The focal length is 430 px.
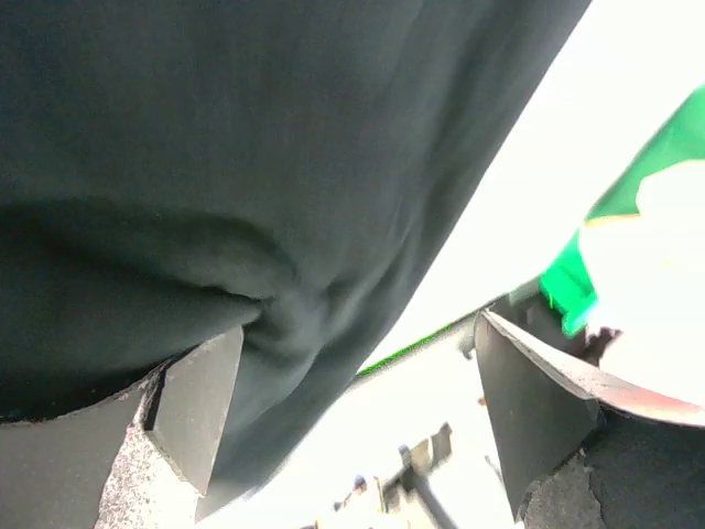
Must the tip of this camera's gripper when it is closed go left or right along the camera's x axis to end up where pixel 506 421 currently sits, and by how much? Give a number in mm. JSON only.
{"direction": "right", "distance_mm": 41}

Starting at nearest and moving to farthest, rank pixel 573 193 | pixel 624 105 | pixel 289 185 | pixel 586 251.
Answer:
pixel 289 185, pixel 624 105, pixel 573 193, pixel 586 251

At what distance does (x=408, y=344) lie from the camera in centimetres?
33.0

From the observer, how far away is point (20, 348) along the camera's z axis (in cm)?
8.7

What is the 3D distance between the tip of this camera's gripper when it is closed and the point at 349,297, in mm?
28

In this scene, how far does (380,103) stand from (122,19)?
0.07 meters

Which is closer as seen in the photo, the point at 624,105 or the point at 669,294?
the point at 624,105

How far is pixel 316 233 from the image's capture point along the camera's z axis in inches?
5.36

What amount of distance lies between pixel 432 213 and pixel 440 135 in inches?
1.63

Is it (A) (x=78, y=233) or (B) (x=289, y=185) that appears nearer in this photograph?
(A) (x=78, y=233)

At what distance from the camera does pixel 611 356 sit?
1.347ft

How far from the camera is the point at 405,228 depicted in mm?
174

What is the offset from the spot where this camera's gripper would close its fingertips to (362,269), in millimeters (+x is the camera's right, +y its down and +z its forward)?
(3, -17, 19)

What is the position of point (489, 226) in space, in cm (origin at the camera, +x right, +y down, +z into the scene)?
(7.5, -2.3, 24.8)

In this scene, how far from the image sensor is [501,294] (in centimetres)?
40.5

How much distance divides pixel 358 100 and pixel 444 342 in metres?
0.29

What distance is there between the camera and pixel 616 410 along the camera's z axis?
0.217 ft

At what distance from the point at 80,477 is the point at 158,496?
2.9 centimetres

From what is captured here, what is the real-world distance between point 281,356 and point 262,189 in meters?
0.08

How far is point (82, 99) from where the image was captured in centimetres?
7.2

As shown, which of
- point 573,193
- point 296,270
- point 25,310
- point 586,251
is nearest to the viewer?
point 25,310

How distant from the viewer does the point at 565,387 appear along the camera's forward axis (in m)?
0.08

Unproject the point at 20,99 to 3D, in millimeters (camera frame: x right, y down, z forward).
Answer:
(-53, -26, 67)

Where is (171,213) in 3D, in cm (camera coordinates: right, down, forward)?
(-4.3, -1.2, 9.8)

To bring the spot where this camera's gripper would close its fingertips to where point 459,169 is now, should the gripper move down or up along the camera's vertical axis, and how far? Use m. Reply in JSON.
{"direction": "up", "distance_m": 0.056}

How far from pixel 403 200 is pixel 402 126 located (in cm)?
3.4
